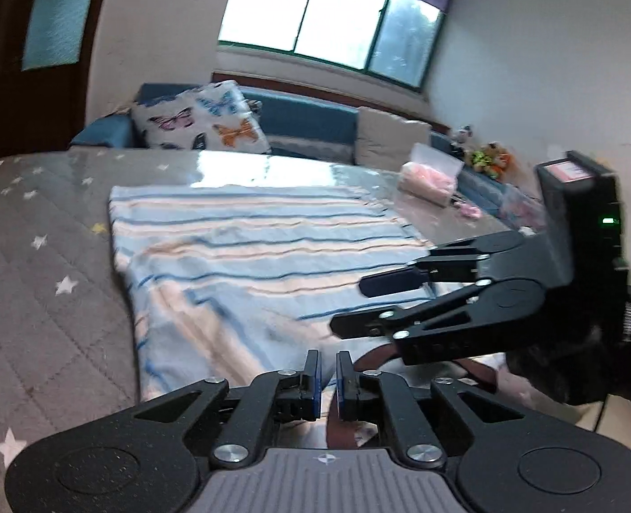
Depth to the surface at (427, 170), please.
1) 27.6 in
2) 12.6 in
1

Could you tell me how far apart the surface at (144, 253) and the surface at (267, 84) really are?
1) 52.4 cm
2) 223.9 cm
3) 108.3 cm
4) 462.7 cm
2

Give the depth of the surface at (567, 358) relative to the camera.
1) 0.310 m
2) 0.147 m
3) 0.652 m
2

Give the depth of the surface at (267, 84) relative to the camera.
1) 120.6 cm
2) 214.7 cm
2

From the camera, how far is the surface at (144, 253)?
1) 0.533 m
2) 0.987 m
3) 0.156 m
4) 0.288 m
4

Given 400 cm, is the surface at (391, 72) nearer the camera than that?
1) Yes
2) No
1

